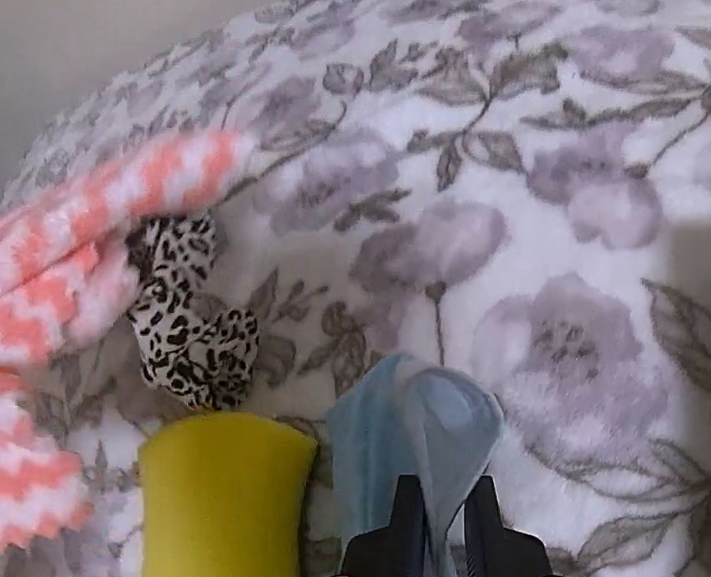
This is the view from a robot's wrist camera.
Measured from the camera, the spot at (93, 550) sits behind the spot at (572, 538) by 80 mm.
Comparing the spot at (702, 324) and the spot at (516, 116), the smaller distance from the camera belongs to the spot at (702, 324).
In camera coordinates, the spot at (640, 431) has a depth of 142 mm.
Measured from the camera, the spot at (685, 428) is 135 mm away.
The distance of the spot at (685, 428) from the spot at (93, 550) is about 271 mm.
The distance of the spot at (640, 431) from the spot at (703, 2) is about 272 mm.
